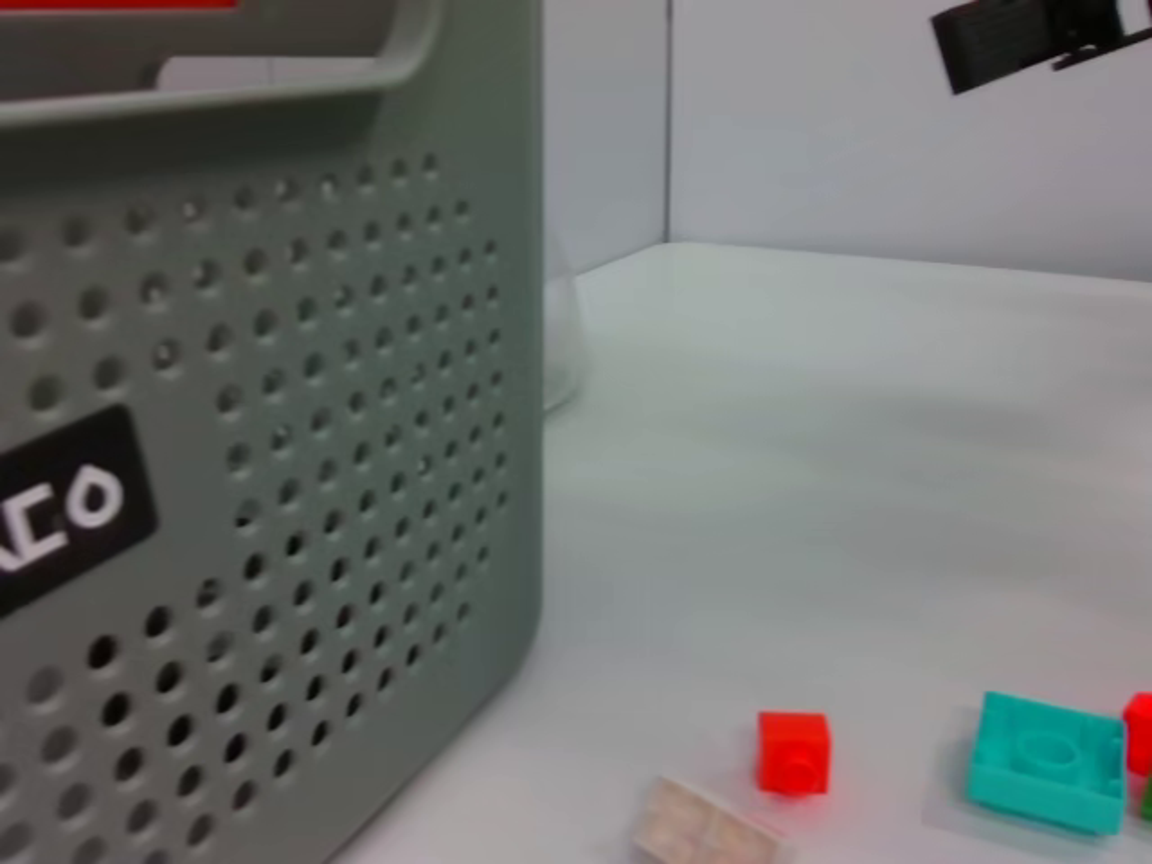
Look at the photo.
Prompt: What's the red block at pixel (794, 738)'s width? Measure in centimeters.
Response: 1.6 centimeters

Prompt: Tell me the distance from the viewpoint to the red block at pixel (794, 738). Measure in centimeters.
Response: 25.0 centimeters

